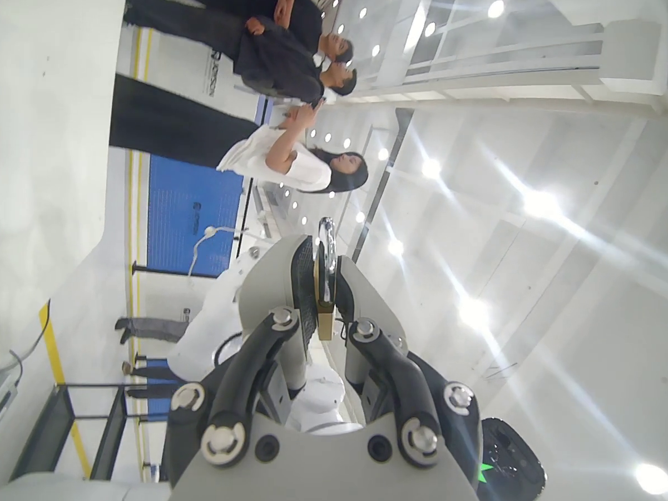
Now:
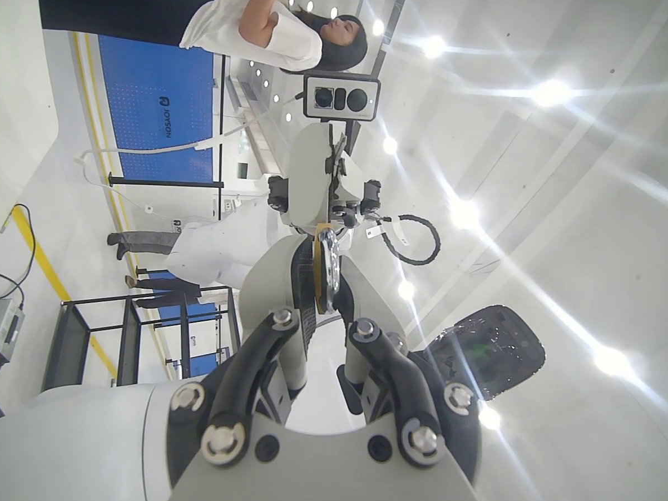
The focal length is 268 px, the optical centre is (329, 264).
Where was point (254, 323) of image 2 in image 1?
on the gripper
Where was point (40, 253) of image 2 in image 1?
[49, 331]
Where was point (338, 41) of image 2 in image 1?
[344, 171]
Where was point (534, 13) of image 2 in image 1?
[516, 140]
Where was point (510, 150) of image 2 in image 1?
[510, 254]
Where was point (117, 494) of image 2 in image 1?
out of view
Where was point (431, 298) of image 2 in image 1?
hidden
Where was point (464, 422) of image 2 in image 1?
on the gripper
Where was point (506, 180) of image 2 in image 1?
[510, 282]
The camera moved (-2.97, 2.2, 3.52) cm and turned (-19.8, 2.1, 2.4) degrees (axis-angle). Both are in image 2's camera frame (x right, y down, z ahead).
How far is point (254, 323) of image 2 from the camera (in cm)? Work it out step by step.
In image 1: it moves with the camera, so can't triangulate
Estimated depth ~ 10.6 cm
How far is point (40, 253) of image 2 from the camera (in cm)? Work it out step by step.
In image 1: (49, 331)
Lens distortion: too large to triangulate
Estimated depth ~ 138.3 cm
